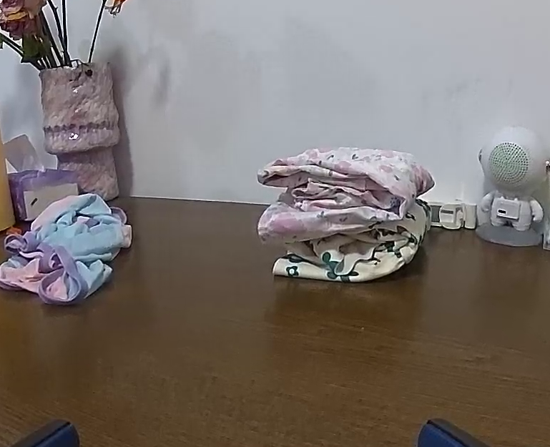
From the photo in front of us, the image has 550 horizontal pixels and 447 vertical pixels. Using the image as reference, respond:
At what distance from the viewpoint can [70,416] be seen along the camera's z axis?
0.281 metres

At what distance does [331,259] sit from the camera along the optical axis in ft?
1.559

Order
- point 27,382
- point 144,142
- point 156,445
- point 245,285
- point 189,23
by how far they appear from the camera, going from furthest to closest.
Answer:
point 144,142 > point 189,23 > point 245,285 > point 27,382 > point 156,445

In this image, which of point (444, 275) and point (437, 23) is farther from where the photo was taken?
point (437, 23)

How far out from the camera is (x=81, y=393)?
1.003 ft

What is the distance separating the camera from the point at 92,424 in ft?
0.900

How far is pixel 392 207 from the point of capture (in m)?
0.460

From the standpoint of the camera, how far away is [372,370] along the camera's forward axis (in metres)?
0.325

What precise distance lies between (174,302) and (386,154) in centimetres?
26.1

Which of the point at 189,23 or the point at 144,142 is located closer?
the point at 189,23

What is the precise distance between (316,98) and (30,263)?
0.438 meters

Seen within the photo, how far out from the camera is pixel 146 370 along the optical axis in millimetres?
334

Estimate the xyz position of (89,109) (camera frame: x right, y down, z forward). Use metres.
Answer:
(-0.302, -0.195, 0.832)

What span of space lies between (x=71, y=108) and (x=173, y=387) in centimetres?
64.5

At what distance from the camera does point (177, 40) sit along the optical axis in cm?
82.6

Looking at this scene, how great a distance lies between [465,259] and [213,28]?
51.7 centimetres

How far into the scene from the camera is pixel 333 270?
0.471 m

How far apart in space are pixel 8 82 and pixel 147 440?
1048mm

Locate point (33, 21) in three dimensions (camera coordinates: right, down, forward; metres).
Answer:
(-0.371, -0.330, 0.741)

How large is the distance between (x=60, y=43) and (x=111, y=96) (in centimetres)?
14.2

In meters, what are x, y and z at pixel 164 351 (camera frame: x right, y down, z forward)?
(-0.078, 0.089, 0.361)

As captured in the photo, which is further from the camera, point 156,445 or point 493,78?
point 493,78

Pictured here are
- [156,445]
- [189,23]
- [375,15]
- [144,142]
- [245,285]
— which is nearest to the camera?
[156,445]
